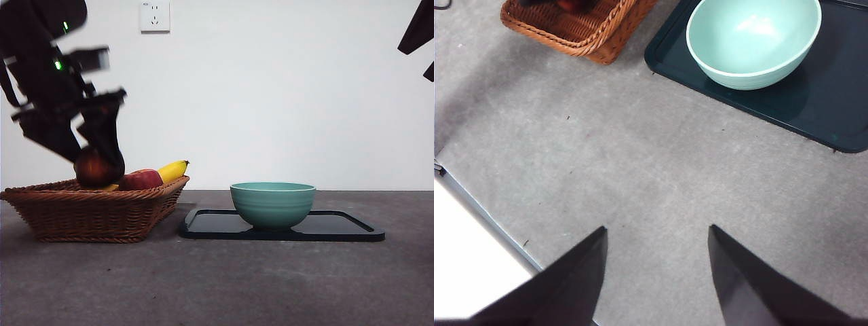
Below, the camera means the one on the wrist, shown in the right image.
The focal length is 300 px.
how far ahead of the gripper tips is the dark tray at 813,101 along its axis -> Estimated 19.3 centimeters.
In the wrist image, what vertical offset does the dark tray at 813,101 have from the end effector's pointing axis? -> Move 1.9 centimeters up.
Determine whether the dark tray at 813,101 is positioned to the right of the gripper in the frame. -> Yes.
